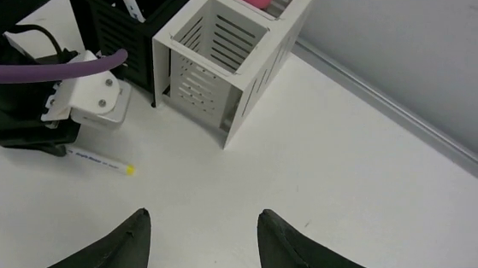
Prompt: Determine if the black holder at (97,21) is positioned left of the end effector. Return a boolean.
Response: True

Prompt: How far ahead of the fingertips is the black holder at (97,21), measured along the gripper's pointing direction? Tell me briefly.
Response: 29.0cm ahead.

